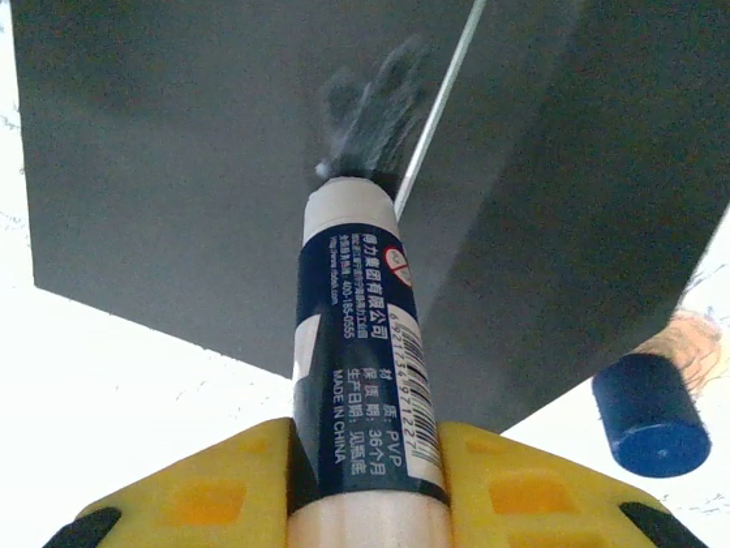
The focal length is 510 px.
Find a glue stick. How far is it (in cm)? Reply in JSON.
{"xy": [368, 500], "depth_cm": 6.8}
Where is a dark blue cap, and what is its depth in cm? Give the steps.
Position in the image: (658, 439)
Edge pixels: (607, 436), (690, 399)
Size in the image = √((690 − 607)² + (436 − 399)²) = 91 px
Real size ≈ 2.4 cm
Depth = focal length × real size ÷ size in the image = 510 × 2.4 ÷ 91 = 13.5 cm
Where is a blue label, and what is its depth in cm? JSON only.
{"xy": [365, 429], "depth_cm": 7.5}
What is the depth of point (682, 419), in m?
0.130
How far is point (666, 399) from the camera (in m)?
0.135
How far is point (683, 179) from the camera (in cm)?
11.8
